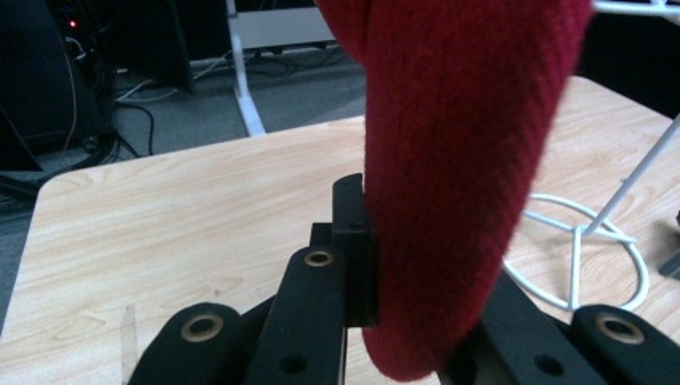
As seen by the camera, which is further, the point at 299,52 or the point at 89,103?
the point at 299,52

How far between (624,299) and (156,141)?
1.520 metres

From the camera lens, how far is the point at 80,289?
0.264m

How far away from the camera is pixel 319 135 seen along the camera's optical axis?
431 mm

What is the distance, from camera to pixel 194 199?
34.0 cm

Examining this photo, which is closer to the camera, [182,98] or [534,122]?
[534,122]

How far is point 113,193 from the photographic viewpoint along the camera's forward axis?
340 mm

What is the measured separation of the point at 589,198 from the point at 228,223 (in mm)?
372

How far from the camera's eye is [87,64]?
4.345 feet

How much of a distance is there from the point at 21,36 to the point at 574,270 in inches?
56.95

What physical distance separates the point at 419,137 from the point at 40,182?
4.708 ft

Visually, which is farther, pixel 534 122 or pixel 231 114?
pixel 231 114

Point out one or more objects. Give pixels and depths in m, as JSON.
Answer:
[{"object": "fabric", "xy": [457, 161], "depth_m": 0.050}]

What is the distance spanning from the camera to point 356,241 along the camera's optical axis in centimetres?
8.2

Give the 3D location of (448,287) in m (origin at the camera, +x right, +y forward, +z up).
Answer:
(0.019, 0.061, -0.017)

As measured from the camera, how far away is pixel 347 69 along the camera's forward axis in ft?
6.490

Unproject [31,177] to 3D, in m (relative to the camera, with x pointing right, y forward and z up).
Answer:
(-1.018, 1.141, 0.049)

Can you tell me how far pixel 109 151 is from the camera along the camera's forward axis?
52.75 inches
